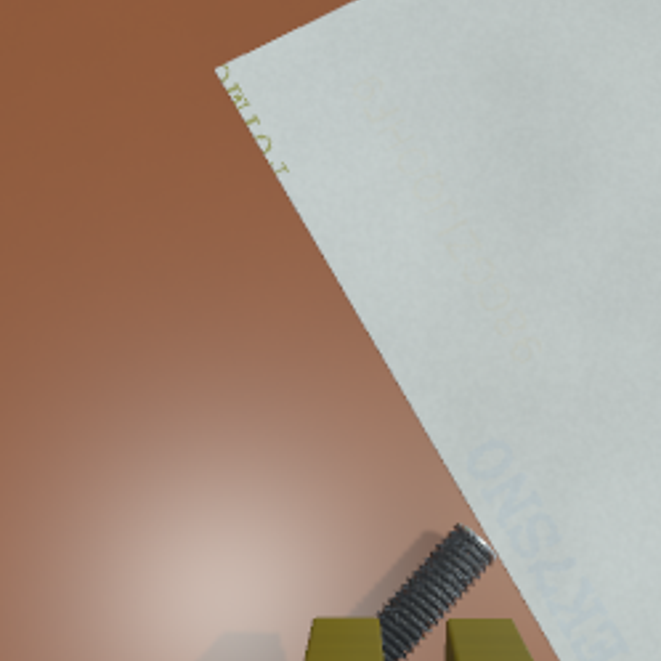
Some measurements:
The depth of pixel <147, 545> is 0.132 m.
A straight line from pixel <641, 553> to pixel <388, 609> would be 0.031 m long.
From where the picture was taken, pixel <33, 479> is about 0.132 m away.
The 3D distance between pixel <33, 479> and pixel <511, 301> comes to 0.058 m.
